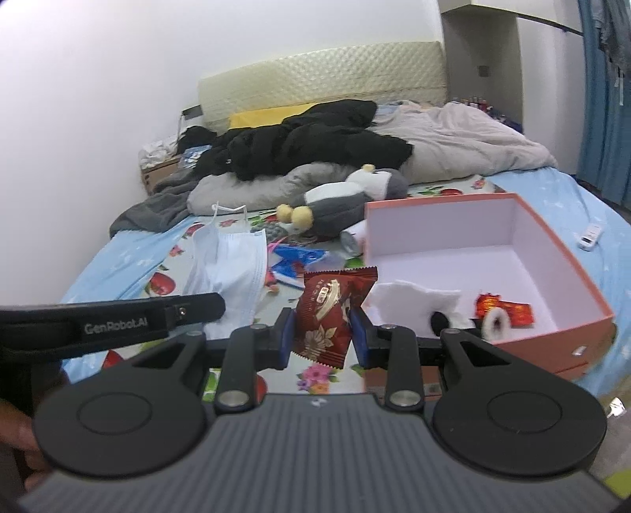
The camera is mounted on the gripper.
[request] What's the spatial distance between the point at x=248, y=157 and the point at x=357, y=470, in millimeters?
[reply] approx. 943mm
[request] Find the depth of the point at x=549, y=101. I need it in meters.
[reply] approx. 1.390m
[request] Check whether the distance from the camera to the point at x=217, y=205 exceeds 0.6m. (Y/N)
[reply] Y
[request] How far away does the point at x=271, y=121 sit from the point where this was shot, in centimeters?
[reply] approx. 180.7cm
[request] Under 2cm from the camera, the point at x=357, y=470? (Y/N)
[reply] N
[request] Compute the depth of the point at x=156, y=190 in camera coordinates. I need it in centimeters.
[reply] approx. 114.0cm
